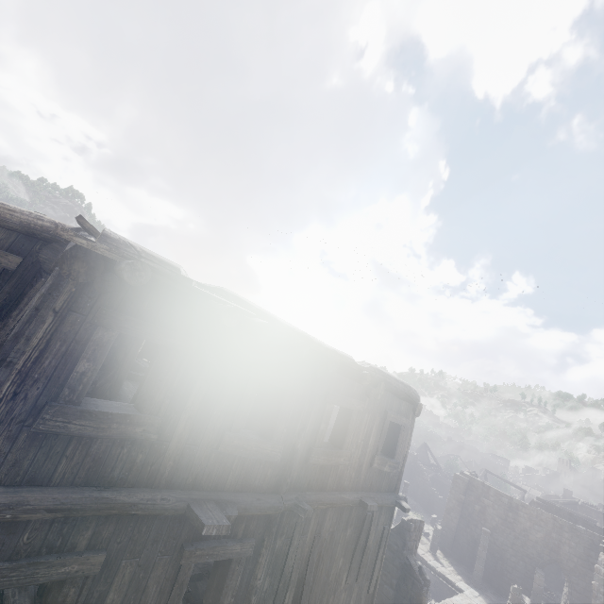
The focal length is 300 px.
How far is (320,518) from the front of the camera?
20.7 feet

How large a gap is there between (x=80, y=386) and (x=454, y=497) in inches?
1351

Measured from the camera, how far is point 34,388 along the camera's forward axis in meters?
3.24

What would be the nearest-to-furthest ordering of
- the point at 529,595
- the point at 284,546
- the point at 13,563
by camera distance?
the point at 13,563 → the point at 284,546 → the point at 529,595

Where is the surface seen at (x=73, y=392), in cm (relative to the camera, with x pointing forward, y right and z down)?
(344, -261, 103)

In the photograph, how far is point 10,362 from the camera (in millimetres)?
3094

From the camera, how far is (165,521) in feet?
13.9

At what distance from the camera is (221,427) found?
15.7ft

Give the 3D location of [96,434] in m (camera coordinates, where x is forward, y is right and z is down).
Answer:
(3.58, -2.44, 1.57)

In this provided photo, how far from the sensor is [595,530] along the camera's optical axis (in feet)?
91.7

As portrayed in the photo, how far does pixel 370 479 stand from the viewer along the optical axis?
7.59 meters

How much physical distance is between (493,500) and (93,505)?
3339 centimetres

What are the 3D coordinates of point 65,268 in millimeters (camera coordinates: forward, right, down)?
(3375, -2642, -374)

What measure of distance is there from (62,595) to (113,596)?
2.13ft

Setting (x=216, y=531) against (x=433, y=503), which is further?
(x=433, y=503)

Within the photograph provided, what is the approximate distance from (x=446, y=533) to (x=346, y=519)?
94.2ft

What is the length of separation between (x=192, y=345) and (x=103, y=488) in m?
1.95

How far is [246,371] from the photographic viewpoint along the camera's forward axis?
16.7 feet

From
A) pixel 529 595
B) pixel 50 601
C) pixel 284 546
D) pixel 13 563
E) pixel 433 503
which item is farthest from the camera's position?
pixel 433 503

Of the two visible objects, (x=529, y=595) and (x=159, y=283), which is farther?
(x=529, y=595)

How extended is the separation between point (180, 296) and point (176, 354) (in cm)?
81

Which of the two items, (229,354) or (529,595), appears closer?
(229,354)

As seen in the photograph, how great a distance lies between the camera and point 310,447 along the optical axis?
20.0 feet
